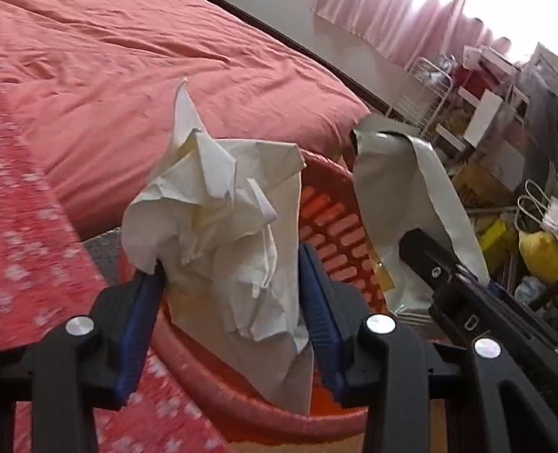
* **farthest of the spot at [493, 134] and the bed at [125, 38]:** spot at [493, 134]
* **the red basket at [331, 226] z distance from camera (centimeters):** 39.3
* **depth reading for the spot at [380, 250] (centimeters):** 18.7
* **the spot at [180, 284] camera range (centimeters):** 10.8
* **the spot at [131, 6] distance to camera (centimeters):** 105.5
